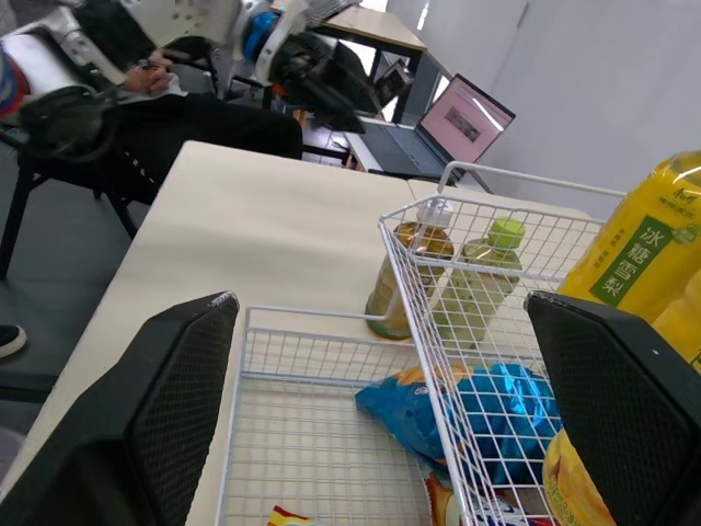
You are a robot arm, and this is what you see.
<question>The surface at (268, 392) to the surface at (21, 193), how far? I need it in meters.</question>
<answer>Looks like 1.127 m.</answer>
<question>The surface at (193, 442) to the surface at (480, 147), how far? I need it in meters.</question>
<answer>Looks like 1.138 m.</answer>
<question>The surface at (229, 334) to the surface at (527, 385), how far? I need it in meters.</question>
<answer>Looks like 0.242 m.</answer>
<question>The surface at (268, 392) is how far from the camera? I need it in meters.</question>
<answer>It's roughly 0.357 m from the lens.</answer>
